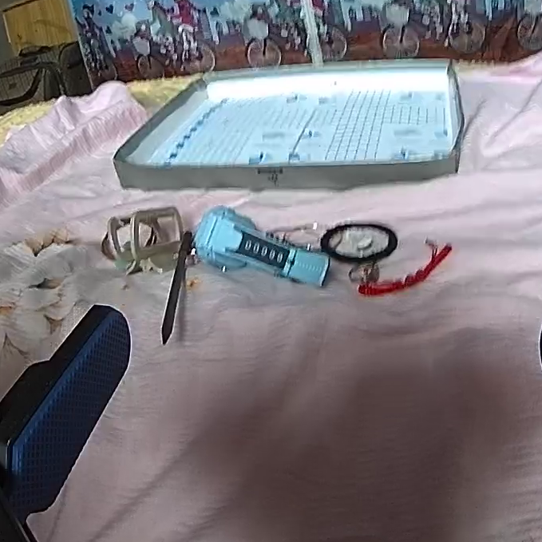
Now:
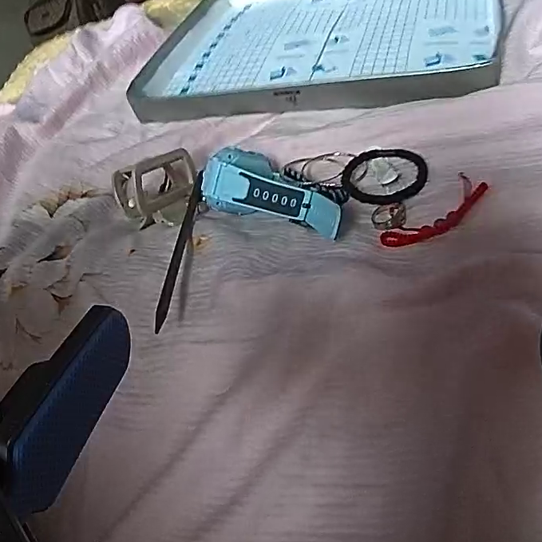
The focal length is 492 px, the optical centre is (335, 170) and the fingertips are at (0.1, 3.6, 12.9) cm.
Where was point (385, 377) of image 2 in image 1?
[371, 391]
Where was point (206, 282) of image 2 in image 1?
[202, 313]
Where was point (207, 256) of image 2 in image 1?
[202, 294]
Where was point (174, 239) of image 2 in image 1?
[168, 279]
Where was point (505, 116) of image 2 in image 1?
[464, 198]
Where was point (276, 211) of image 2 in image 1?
[264, 264]
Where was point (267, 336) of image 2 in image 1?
[263, 356]
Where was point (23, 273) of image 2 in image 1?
[11, 296]
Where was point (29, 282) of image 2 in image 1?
[18, 304]
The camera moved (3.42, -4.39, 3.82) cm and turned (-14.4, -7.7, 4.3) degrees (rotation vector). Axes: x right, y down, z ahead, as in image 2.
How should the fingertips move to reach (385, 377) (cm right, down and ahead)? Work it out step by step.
Same point in image 1: (371, 391)
Lens distortion: large, but it mostly cancels out here
Corrected for the turn = (371, 391) rotated by (14.4, 7.7, -4.3) degrees = (445, 252)
Disparity in y = 252 - 377 = -125 px
Pixels from centre = 252 - 170 = 82 px
Depth = (focal length · move down - pixels from centre · move ahead) / disparity = (492 · (-4.39) - 82 · 3.82) / (-125) = (-2159.88 - 313.24) / (-125) = -2473.12 / (-125) = 19.8 cm
Right of the camera ≈ 2.1 cm
Down from the camera ≈ 8.9 cm
From the fingertips = (right, down, depth) - fingertips = (2.1, 8.9, 19.8) - (0.1, 3.6, 12.9) = (2.0, 5.3, 6.9) cm
Is that point where the fingertips would close? no
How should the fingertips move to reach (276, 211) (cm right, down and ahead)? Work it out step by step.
Same point in image 1: (264, 264)
Lens distortion: small
Corrected for the turn = (264, 264) rotated by (14.4, 7.7, -4.3) degrees = (334, 141)
Disparity in y = 141 - 211 = -70 px
Pixels from centre = 141 - 170 = -29 px
Depth = (focal length · move down - pixels from centre · move ahead) / disparity = (492 · (-4.39) - (-29) · 3.82) / (-70) = (-2159.88 - (-110.78)) / (-70) = -2049.1 / (-70) = 29.3 cm
Right of the camera = (x - centre x) · depth / focal length = (276 - 335) · 29.3 / 492 = -3.5 cm
Down from the camera = (y - centre y) · depth / focal length = (211 - 170) · 29.3 / 492 = 2.4 cm
From the fingertips = (right, down, depth) - fingertips = (-3.5, 2.4, 29.3) - (0.1, 3.6, 12.9) = (-3.6, -1.2, 16.4) cm
Is that point where the fingertips would close? no
